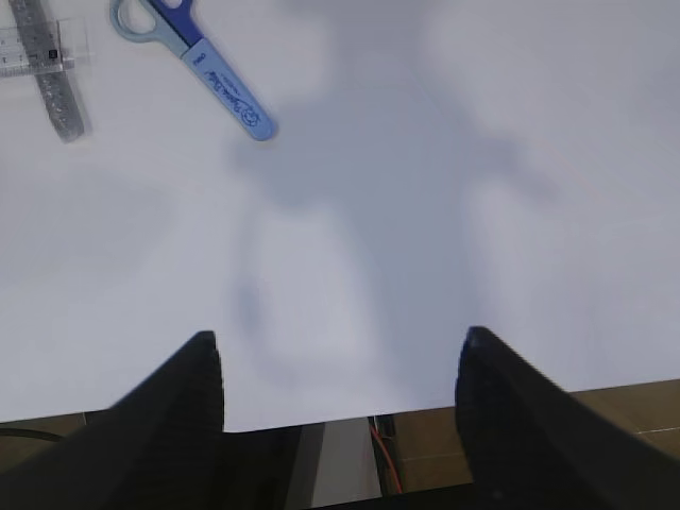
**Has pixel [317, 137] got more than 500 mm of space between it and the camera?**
nope

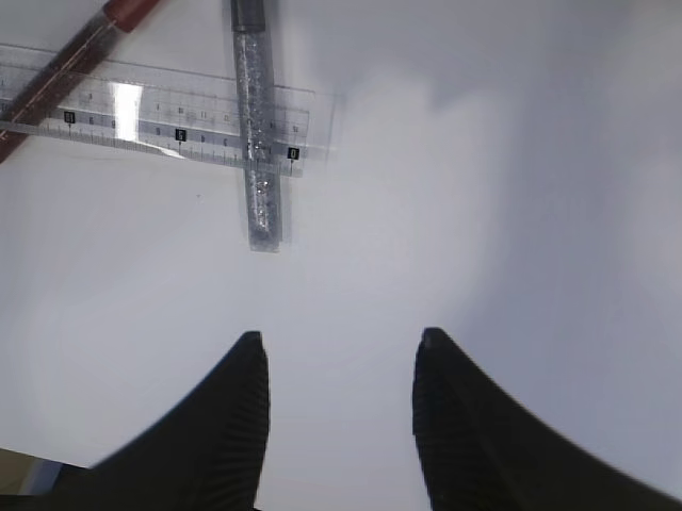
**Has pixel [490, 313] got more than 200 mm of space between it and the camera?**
yep

